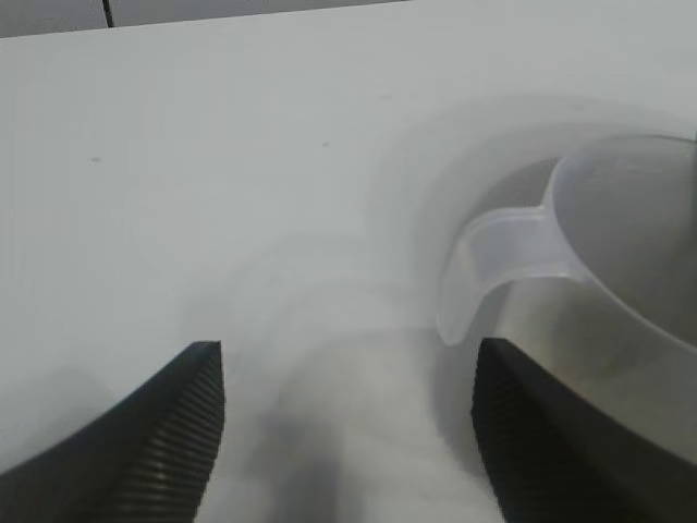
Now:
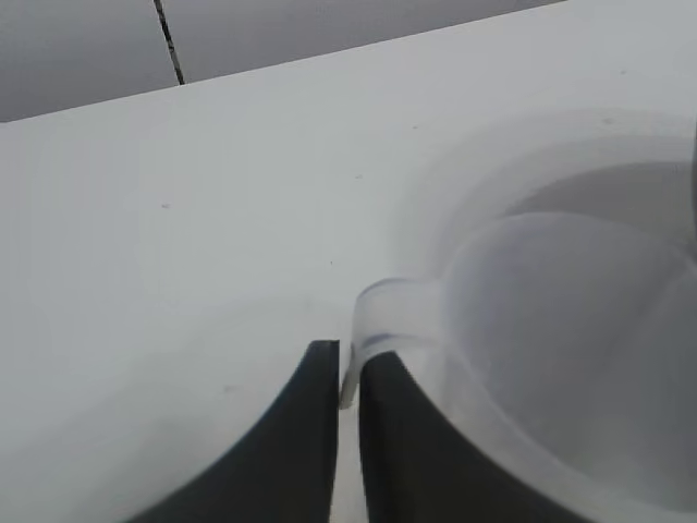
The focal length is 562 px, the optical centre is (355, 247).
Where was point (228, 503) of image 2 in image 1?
on the gripper
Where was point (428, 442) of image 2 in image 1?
on the gripper
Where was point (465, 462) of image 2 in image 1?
on the gripper
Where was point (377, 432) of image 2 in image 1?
on the gripper
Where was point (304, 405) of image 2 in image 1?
on the gripper
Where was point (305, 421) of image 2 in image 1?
on the gripper
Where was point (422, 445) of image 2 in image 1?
on the gripper
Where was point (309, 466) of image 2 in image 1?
on the gripper
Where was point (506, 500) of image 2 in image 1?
on the gripper
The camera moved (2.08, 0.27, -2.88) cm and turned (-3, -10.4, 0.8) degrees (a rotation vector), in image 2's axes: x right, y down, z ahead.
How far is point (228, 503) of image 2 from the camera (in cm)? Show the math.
Same point in image 1: it moves with the camera, so can't triangulate
Depth by eye ≈ 6.3 cm
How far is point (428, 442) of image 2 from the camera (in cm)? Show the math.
Same point in image 1: it moves with the camera, so can't triangulate
Depth by eye ≈ 8.0 cm
